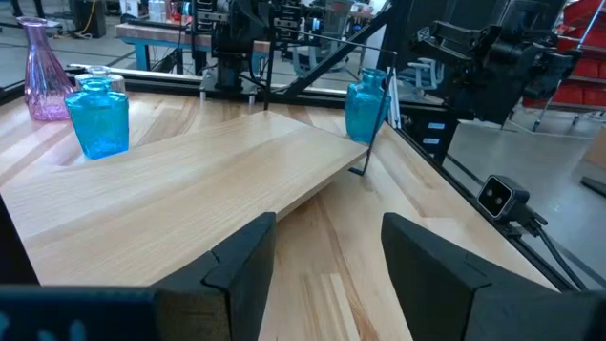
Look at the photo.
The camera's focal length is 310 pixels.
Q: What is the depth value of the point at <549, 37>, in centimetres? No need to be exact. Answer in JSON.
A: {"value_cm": 71}
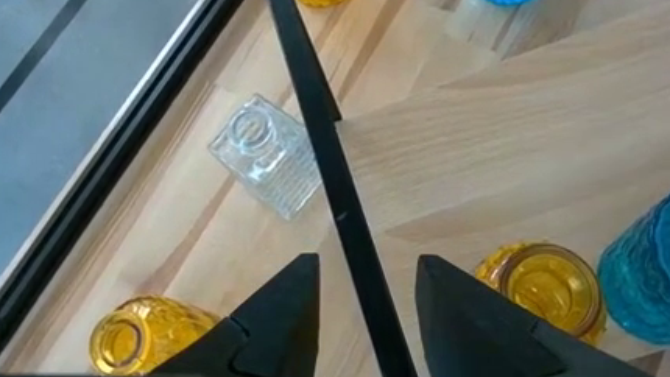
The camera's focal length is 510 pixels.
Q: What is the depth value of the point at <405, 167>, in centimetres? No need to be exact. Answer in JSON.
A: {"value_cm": 33}
